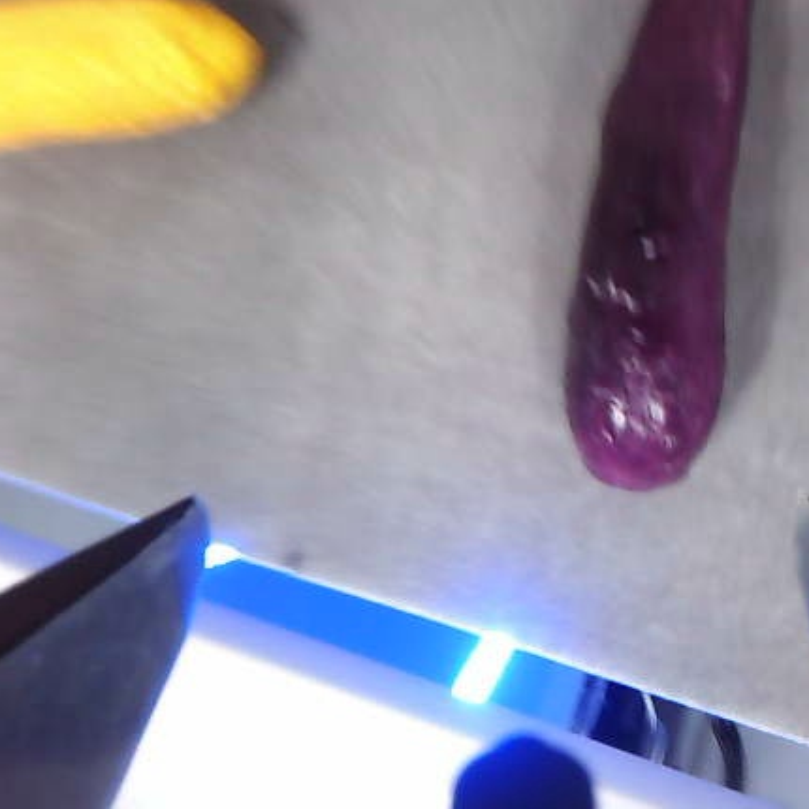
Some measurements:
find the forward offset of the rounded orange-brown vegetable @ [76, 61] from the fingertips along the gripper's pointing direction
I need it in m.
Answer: 0.142 m.
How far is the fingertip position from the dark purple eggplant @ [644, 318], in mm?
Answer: 89 mm.
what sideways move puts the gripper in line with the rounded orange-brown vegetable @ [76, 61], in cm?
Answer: Left 11.9 cm.
